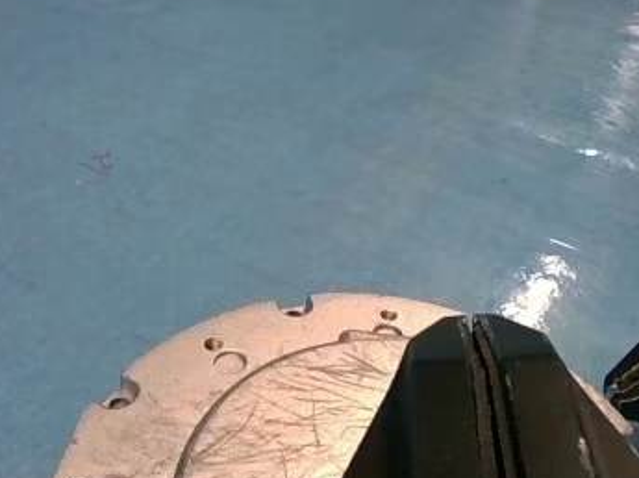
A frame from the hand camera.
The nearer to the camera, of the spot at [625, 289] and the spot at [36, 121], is the spot at [625, 289].
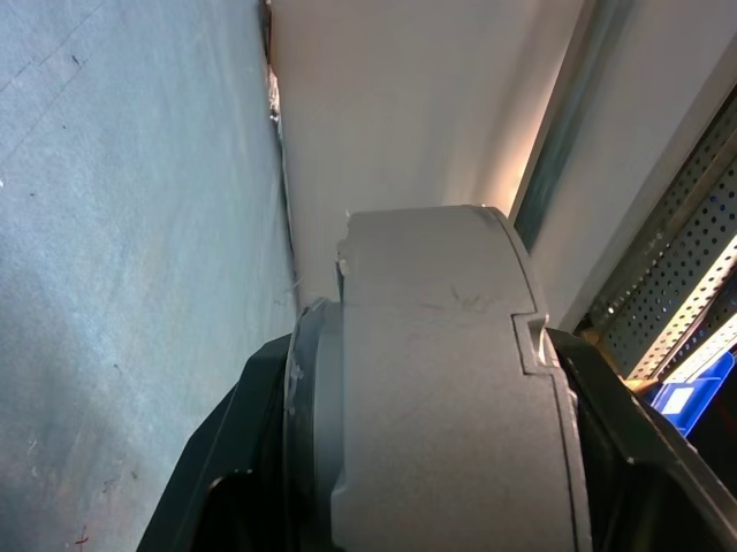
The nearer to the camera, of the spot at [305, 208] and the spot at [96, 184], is the spot at [96, 184].
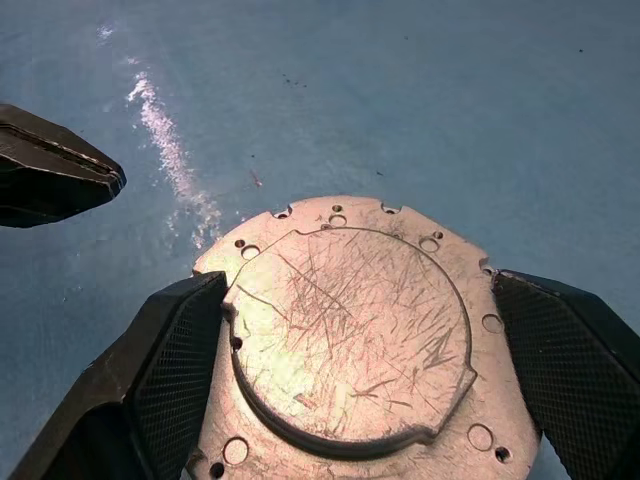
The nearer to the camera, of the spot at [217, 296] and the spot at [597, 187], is the spot at [217, 296].
